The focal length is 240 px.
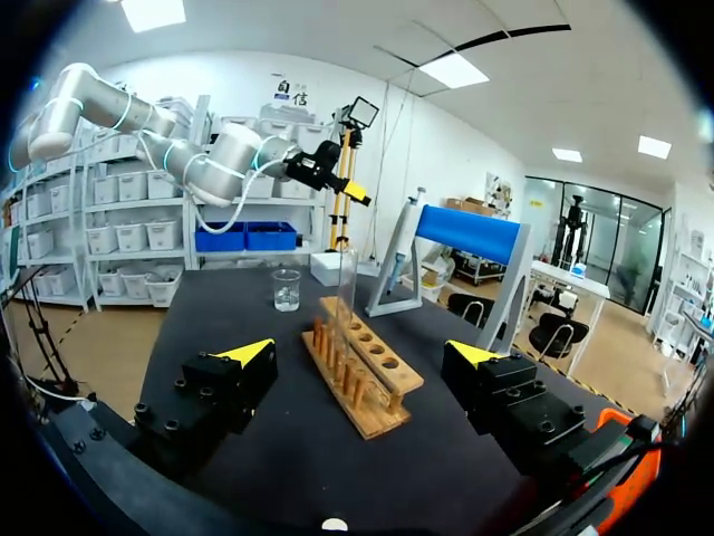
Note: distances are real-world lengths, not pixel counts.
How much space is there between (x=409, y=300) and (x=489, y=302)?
2.625 feet

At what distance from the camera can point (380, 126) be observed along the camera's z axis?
2.562 metres

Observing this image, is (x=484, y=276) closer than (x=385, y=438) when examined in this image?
No

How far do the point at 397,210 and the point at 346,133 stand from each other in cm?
149.5

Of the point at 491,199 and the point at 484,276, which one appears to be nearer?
the point at 484,276

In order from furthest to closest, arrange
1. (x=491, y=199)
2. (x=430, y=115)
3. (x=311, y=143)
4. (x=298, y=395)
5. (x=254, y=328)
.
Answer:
(x=491, y=199) → (x=430, y=115) → (x=311, y=143) → (x=254, y=328) → (x=298, y=395)

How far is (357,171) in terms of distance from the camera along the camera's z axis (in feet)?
8.482

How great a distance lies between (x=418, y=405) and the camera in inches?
11.24

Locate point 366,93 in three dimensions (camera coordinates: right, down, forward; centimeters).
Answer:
(5.8, -202.9, 233.9)

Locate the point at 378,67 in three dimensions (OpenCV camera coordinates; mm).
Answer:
(198, -2240, 2053)

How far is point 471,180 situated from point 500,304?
403.3cm

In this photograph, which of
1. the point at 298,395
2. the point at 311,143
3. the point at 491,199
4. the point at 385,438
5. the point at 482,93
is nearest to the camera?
the point at 385,438

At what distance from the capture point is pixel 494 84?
1837 mm

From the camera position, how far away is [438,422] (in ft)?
0.829

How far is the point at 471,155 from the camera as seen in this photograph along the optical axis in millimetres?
3506

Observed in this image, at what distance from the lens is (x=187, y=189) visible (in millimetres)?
401

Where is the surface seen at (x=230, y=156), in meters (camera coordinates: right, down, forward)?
(-0.255, -0.201, 0.374)

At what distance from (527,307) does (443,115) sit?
295.9cm

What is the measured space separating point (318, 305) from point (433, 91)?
3.220m

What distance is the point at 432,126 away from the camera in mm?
2948

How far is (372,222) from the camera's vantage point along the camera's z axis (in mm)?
2836

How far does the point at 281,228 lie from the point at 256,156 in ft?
5.749

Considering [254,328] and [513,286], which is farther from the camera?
[254,328]
